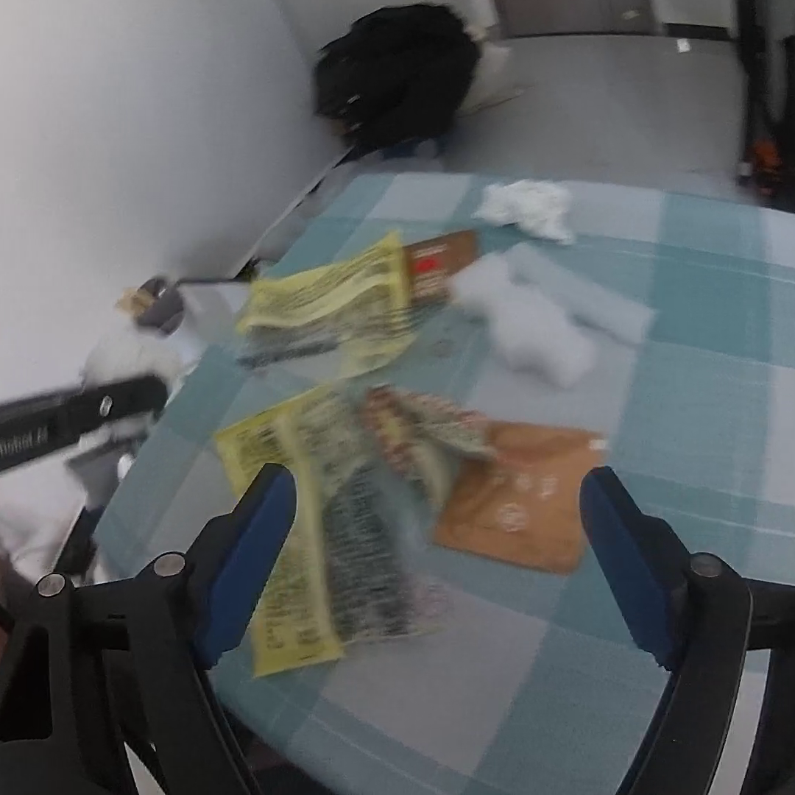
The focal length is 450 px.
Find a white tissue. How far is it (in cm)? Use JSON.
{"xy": [536, 205], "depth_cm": 26.0}
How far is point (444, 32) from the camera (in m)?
0.989
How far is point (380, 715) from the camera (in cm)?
14.1
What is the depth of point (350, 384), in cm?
25.2
